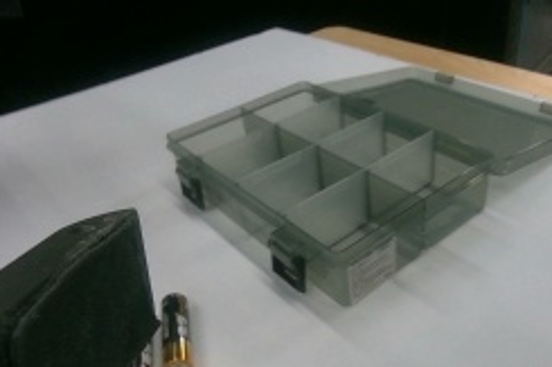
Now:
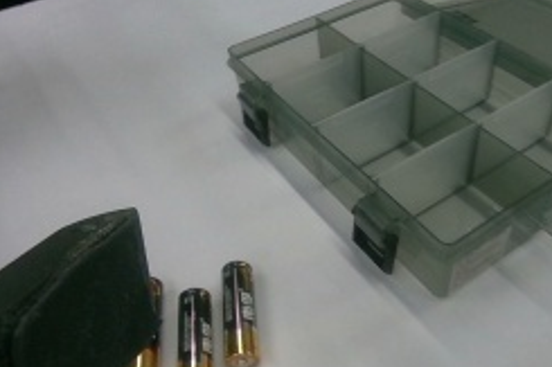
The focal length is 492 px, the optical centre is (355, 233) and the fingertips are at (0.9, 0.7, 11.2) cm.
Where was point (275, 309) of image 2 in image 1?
[207, 330]
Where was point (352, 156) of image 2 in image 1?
[267, 202]
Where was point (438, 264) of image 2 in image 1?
[335, 273]
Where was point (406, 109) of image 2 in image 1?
[314, 168]
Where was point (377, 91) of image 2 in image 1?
[287, 154]
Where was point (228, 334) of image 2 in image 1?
[165, 349]
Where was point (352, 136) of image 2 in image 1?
[271, 191]
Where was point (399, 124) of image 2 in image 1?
[310, 181]
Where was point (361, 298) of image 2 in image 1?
[280, 314]
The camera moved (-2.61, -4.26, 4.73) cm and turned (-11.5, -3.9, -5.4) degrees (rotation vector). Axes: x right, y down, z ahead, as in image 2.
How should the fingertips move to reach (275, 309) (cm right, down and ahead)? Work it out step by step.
In image 1: (207, 330)
Lens distortion: small
Corrected for the turn = (207, 330) rotated by (11.5, 3.9, 5.4) degrees = (241, 217)
Disparity in y = 217 - 309 = -92 px
Pixels from centre = 217 - 233 = -16 px
Depth = (focal length * move down - pixels from centre * move ahead) / disparity = (492 * (-4.26) - (-16) * 4.73) / (-92) = (-2095.92 - (-75.68)) / (-92) = -2020.24 / (-92) = 22.0 cm
Right of the camera = (x - centre x) * depth / focal length = (275 - 355) * 22.0 / 492 = -3.6 cm
Down from the camera = (y - centre y) * depth / focal length = (309 - 233) * 22.0 / 492 = 3.4 cm
From the fingertips = (right, down, depth) - fingertips = (-3.6, 3.4, 22.0) - (0.9, 0.7, 11.2) = (-4.5, 2.7, 10.8) cm
Would closing now pinch that exact spot? no
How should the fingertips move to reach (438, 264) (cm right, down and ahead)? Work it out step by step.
In image 1: (335, 273)
Lens distortion: small
Corrected for the turn = (335, 273) rotated by (11.5, 3.9, 5.4) degrees = (370, 174)
Disparity in y = 174 - 264 = -90 px
Pixels from centre = 174 - 233 = -59 px
Depth = (focal length * move down - pixels from centre * move ahead) / disparity = (492 * (-4.26) - (-59) * 4.73) / (-90) = (-2095.92 - (-279.07)) / (-90) = -1816.85 / (-90) = 20.2 cm
Right of the camera = (x - centre x) * depth / focal length = (438 - 355) * 20.2 / 492 = 3.4 cm
Down from the camera = (y - centre y) * depth / focal length = (264 - 233) * 20.2 / 492 = 1.3 cm
From the fingertips = (right, down, depth) - fingertips = (3.4, 1.3, 20.2) - (0.9, 0.7, 11.2) = (2.5, 0.6, 9.0) cm
Would closing now pinch that exact spot? no
